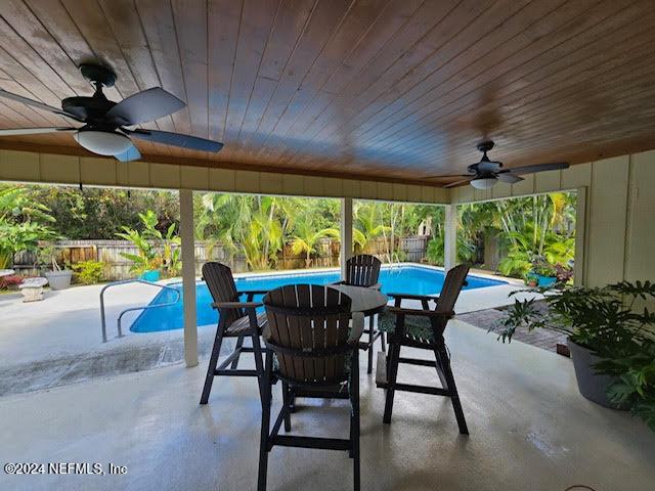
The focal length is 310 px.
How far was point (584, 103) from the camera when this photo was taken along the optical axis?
6.75 feet

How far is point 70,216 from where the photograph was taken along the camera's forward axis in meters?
9.59

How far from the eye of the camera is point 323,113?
2.22 metres

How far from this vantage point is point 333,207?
36.8ft

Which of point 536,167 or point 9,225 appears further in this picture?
point 9,225

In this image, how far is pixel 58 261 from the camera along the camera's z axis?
8.45m

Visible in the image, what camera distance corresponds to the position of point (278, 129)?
101 inches

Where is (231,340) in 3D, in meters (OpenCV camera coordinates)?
(-1.33, 1.32, 4.27)

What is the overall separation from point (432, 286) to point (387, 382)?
22.3 feet

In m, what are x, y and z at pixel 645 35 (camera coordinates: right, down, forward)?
(1.37, -0.91, 1.33)

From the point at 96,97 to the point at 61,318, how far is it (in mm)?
5398

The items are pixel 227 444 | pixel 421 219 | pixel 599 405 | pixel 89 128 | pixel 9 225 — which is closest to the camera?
pixel 89 128

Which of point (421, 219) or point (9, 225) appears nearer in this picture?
point (9, 225)

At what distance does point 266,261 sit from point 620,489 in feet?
29.3

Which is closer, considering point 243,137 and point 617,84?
point 617,84

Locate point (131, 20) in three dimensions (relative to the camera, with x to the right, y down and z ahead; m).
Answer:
(-0.78, -0.89, 1.22)

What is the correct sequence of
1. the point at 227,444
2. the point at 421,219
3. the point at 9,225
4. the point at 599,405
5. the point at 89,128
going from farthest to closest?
the point at 421,219 → the point at 9,225 → the point at 599,405 → the point at 227,444 → the point at 89,128

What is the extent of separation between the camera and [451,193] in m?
5.62

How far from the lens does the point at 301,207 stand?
32.3 feet

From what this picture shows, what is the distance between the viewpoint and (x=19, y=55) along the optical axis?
1.47m

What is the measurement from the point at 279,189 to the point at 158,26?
2827 millimetres

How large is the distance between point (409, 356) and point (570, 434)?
163cm

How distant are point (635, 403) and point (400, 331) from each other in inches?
54.0
